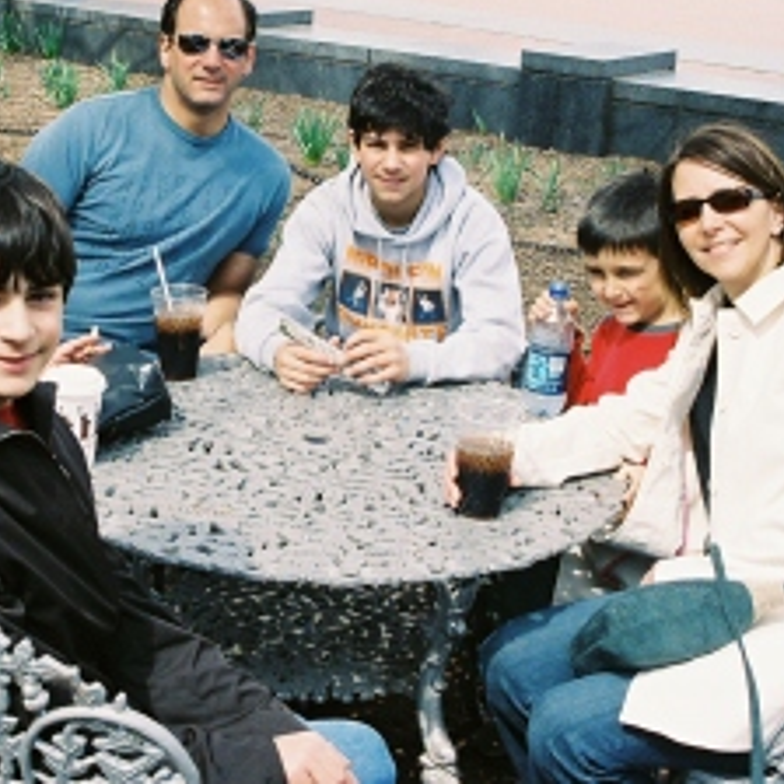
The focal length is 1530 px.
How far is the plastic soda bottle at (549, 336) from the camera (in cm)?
301.8
